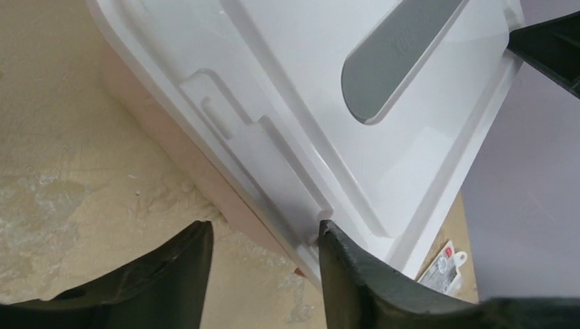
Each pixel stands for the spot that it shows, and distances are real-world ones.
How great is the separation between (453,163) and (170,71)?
0.578ft

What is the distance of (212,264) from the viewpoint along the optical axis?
28.5 cm

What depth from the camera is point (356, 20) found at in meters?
0.161

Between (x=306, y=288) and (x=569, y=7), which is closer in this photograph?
(x=306, y=288)

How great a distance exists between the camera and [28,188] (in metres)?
0.208

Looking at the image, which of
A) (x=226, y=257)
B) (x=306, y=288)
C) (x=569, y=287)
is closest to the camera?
(x=226, y=257)

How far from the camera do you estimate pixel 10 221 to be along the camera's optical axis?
0.202 m

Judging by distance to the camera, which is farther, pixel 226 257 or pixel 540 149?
pixel 540 149

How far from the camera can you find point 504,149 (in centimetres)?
51.0

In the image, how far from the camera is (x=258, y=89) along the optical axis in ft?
0.413

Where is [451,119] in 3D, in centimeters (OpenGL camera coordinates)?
(10.1, 2.8, -21.8)

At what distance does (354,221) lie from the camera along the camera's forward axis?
16.1 cm

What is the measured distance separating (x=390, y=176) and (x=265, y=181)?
7.5 centimetres

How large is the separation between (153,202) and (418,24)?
0.695ft

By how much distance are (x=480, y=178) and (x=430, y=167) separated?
0.411m

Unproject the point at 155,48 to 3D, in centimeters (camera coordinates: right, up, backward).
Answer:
(-4.2, 3.6, -10.6)

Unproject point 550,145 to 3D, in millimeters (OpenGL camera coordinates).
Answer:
(347, 25, -465)

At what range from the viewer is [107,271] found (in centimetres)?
23.5

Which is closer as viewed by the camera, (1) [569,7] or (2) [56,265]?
(2) [56,265]

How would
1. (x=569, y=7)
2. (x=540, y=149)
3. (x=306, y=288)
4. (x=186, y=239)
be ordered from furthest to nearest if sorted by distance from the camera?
(x=540, y=149), (x=569, y=7), (x=306, y=288), (x=186, y=239)

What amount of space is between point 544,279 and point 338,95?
0.564m

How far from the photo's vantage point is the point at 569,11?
1.328 ft

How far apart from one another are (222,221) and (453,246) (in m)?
0.401
